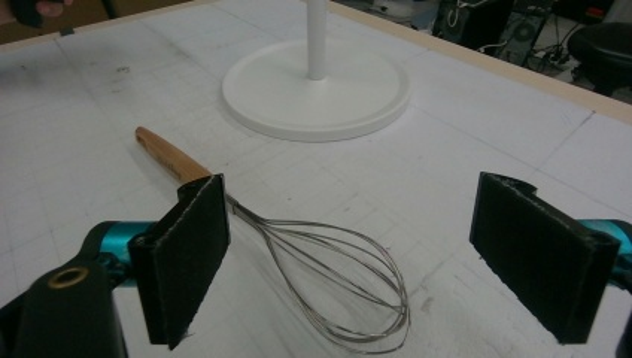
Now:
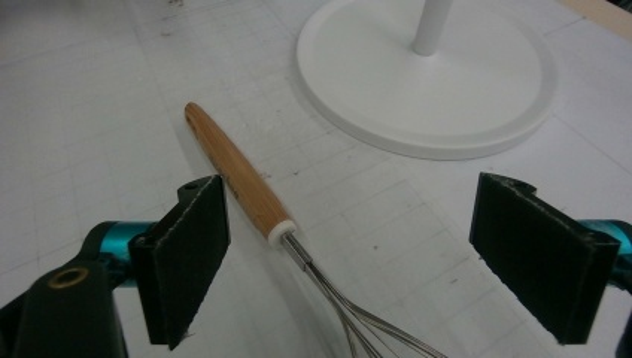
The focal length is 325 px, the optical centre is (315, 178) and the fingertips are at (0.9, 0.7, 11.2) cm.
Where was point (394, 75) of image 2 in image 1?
[296, 94]
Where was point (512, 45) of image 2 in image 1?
[378, 67]
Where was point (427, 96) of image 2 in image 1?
[320, 103]
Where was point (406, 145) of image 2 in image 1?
[307, 133]
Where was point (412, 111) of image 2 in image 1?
[310, 113]
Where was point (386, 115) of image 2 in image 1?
[292, 117]
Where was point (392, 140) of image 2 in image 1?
[297, 132]
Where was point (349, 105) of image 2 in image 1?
[263, 115]
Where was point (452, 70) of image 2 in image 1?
[338, 86]
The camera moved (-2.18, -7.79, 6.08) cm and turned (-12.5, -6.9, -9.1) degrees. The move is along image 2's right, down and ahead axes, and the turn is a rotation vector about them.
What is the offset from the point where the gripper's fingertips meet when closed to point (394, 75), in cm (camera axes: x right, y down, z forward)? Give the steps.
Same point in image 1: (296, 94)
Lens distortion: small
Without the rotation = (296, 94) rotated by (12.5, 6.9, 9.1) degrees = (356, 13)
Parallax in y = 13 - 75 = -62 px
Pixels from centre = 13 - 178 = -165 px
Depth = (focal length · move down - pixels from centre · move ahead) / parallax = (325 · (-7.79) - (-165) · 6.08) / (-62) = (-2531.75 - (-1003.2)) / (-62) = -1528.55 / (-62) = 24.7 cm
Right of the camera = (x - centre x) · depth / focal length = (394 - 315) · 24.7 / 325 = 6.0 cm
Down from the camera = (y - centre y) · depth / focal length = (75 - 178) · 24.7 / 325 = -7.8 cm
From the fingertips = (right, down, depth) - fingertips = (6.0, -7.8, 24.7) - (0.9, 0.7, 11.2) = (5.1, -8.5, 13.5) cm
Would the fingertips close on that exact spot? no
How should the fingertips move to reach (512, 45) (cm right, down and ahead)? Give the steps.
Same point in image 1: (378, 67)
Lens distortion: small
Without the rotation = (378, 67) rotated by (12.5, 6.9, 9.1) degrees = (455, -9)
Parallax in x = 455 - 512 = -57 px
Pixels from centre = 455 - 315 = 140 px
Depth = (focal length · move right - pixels from centre · move ahead) / parallax = (325 · (-2.18) - 140 · 6.08) / (-57) = (-708.5 - 851.2) / (-57) = -1559.7 / (-57) = 27.4 cm
Right of the camera = (x - centre x) · depth / focal length = (512 - 315) · 27.4 / 325 = 16.6 cm
Down from the camera = (y - centre y) · depth / focal length = (45 - 178) · 27.4 / 325 = -11.2 cm
From the fingertips = (right, down, depth) - fingertips = (16.6, -11.2, 27.4) - (0.9, 0.7, 11.2) = (15.7, -11.9, 16.2) cm
Would the fingertips close on that exact spot? no
